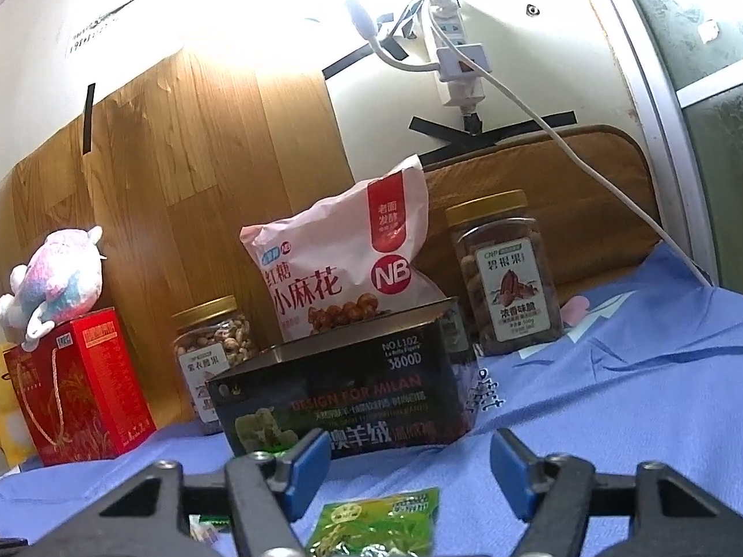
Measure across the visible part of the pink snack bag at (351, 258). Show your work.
Actual span ≈ 20.0 cm
Edges: (270, 293), (427, 227)
Span in pixels = sqrt((427 - 270)^2 + (293 - 227)^2) = 170 px
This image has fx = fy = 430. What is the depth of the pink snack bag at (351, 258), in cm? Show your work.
Depth = focal length * actual span / span in pixels = 430 * 20.0 / 170 = 50.6 cm
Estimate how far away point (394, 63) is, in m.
0.416
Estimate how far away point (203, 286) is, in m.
0.551
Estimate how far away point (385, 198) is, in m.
0.469
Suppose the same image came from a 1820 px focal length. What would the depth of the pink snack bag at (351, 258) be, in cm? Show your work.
Depth = focal length * actual span / span in pixels = 1820 * 20.0 / 170 = 214.1 cm
